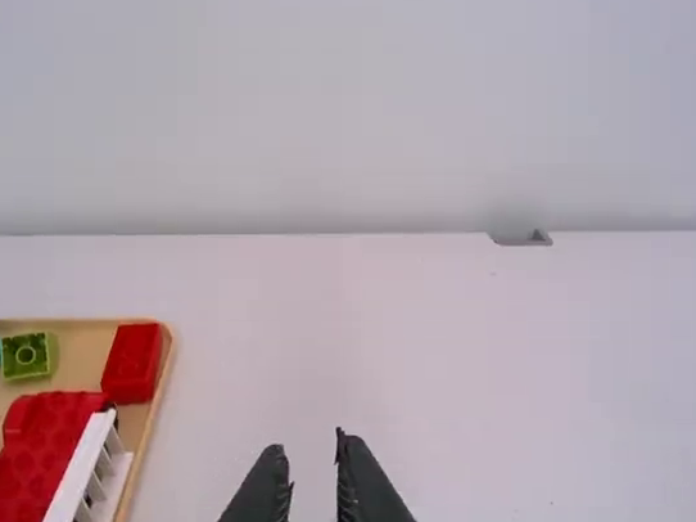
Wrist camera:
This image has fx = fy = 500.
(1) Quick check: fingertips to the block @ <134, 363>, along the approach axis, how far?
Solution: 223 mm.
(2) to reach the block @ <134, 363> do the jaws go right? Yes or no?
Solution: No.
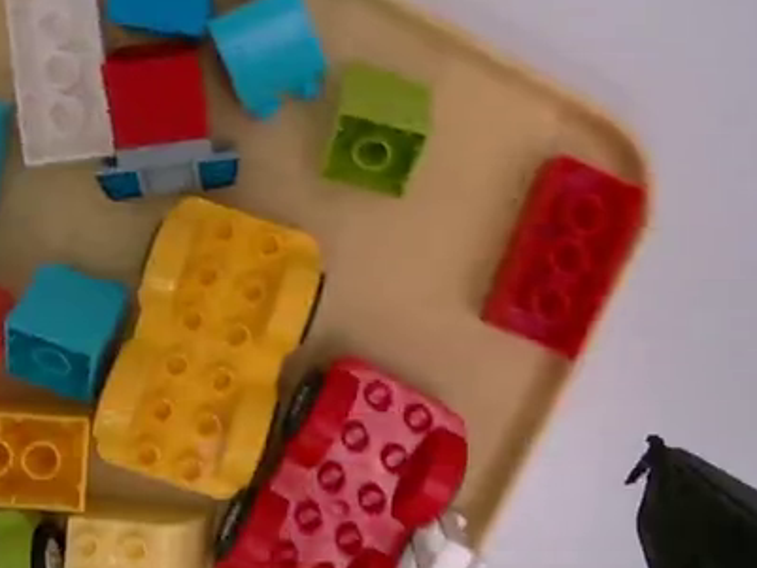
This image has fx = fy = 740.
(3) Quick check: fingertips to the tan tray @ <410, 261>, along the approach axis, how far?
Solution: 171 mm.
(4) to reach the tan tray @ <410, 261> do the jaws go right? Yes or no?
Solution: Yes.
